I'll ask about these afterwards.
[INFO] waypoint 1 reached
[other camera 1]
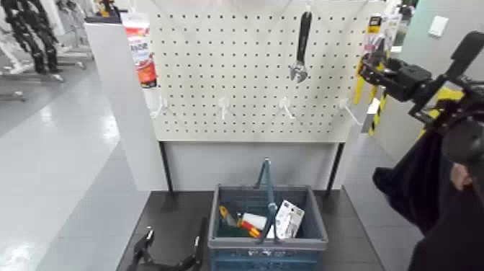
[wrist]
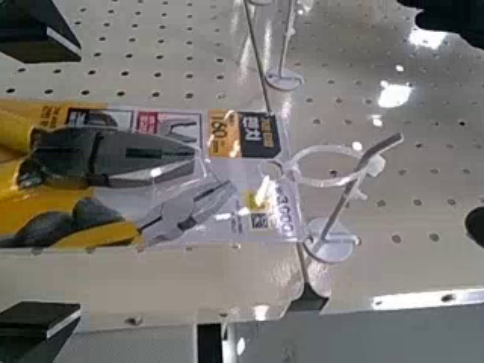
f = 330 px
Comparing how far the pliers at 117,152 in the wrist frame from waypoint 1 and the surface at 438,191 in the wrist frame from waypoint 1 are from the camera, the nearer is the pliers at 117,152 in the wrist frame from waypoint 1.
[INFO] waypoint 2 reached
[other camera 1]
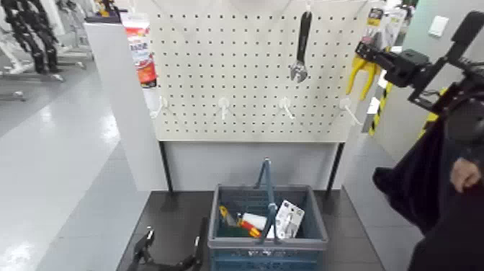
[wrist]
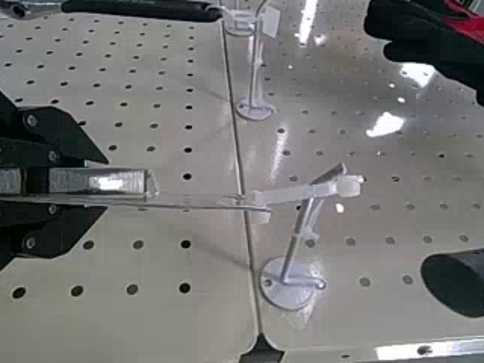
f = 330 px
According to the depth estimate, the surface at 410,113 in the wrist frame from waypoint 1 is 311 mm from the camera.
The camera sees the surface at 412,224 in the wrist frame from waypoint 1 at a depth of 230 mm.
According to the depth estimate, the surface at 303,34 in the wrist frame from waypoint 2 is 444 mm from the camera.
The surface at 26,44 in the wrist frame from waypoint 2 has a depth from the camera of 342 mm.
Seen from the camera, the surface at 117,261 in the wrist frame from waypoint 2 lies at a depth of 190 mm.
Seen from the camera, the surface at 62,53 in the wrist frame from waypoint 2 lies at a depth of 338 mm.
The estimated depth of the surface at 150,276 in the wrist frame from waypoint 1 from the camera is 186 mm.
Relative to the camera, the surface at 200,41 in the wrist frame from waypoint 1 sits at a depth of 344 mm.
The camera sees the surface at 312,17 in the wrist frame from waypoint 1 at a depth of 410 mm.
